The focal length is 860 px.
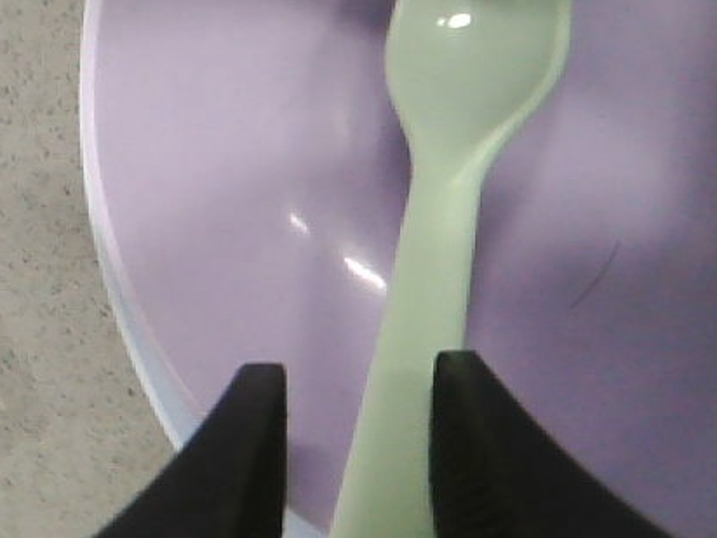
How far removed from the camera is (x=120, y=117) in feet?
0.59

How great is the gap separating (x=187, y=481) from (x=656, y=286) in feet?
0.33

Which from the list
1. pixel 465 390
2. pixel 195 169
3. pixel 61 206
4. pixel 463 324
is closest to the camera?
pixel 465 390

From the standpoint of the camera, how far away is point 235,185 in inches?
7.30

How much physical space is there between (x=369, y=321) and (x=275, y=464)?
0.08 meters

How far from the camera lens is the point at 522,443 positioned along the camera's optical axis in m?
0.09

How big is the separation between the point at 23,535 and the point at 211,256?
19.3 centimetres

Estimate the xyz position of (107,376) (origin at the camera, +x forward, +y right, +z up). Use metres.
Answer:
(0.270, -0.078, -0.033)

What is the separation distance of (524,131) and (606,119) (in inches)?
0.63

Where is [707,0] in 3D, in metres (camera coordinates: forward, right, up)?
(0.139, 0.057, 0.044)

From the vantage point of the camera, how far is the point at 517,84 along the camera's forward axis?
0.15m

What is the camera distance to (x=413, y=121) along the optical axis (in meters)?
0.16

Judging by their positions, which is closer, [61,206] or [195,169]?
[195,169]

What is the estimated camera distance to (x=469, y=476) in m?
0.10

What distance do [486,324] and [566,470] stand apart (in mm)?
88

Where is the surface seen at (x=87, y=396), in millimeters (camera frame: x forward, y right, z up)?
(278, -86, -40)

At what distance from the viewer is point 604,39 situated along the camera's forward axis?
0.15 m

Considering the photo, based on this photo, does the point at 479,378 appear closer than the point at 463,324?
Yes

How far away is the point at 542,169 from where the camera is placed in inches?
6.50

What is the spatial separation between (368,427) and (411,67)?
0.230 ft

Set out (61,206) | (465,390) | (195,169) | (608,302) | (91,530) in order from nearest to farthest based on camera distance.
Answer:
(465,390) < (608,302) < (195,169) < (61,206) < (91,530)

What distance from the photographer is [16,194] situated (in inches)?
10.78

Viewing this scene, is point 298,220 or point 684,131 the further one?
point 298,220
